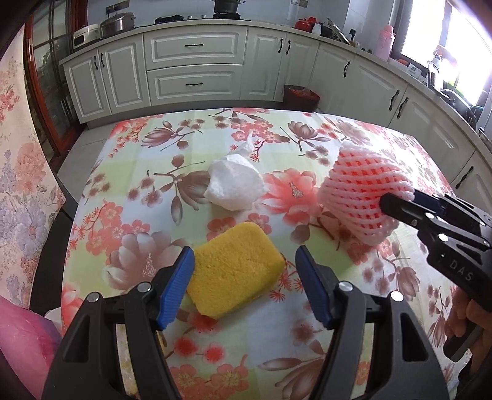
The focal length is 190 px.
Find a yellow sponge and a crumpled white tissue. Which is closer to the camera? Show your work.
Yellow sponge: at (235, 269), depth ≈ 11.8 cm
Crumpled white tissue: at (234, 183), depth ≈ 14.7 cm
Depths: 11.8 < 14.7
Closer to the camera: yellow sponge
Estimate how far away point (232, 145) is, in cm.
23.6
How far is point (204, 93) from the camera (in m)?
1.292
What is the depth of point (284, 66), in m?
1.193
